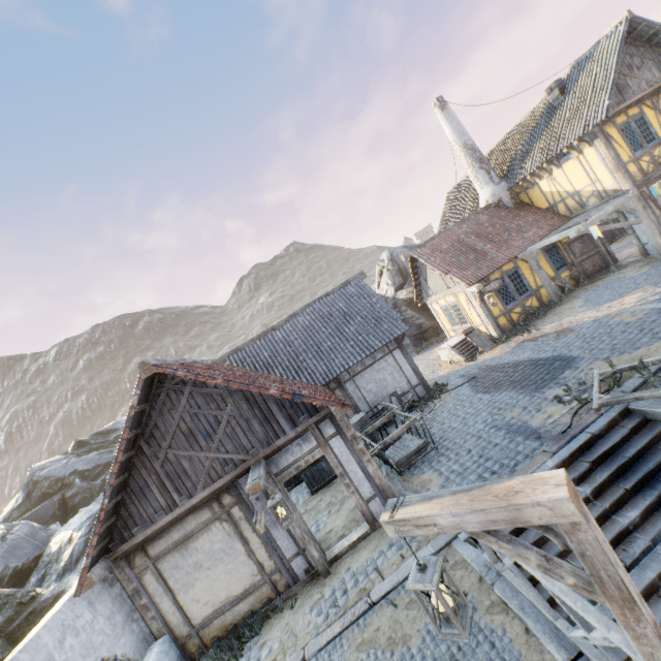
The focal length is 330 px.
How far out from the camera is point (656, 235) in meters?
13.2

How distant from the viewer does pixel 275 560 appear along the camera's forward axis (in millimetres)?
7449

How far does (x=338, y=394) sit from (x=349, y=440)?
17.7ft

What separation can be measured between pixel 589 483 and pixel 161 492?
333 inches

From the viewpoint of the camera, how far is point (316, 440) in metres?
7.80

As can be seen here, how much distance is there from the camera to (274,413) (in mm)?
7508

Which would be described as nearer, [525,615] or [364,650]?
[525,615]

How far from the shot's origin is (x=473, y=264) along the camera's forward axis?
15438mm

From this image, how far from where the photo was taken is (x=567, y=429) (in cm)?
723

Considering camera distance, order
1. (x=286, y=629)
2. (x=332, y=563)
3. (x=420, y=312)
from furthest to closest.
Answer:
(x=420, y=312), (x=332, y=563), (x=286, y=629)

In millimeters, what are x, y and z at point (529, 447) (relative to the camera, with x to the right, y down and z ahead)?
(4476, 2639, 7441)

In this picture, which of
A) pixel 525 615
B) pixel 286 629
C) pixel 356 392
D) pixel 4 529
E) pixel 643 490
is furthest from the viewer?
pixel 4 529

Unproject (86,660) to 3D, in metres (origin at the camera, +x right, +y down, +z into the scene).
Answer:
(-4.35, 5.88, 5.89)

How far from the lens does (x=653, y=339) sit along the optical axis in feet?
28.0

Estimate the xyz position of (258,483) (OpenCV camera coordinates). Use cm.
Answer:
(-131, 280, 603)

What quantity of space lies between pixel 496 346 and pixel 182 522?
13.5 metres

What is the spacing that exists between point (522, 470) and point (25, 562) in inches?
766

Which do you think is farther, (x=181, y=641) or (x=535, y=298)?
(x=535, y=298)

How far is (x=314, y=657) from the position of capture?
224 inches

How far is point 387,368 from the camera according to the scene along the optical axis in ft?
45.3

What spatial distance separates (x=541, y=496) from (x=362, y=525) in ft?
23.0

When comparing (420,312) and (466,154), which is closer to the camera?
(466,154)

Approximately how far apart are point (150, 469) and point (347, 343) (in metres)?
8.14
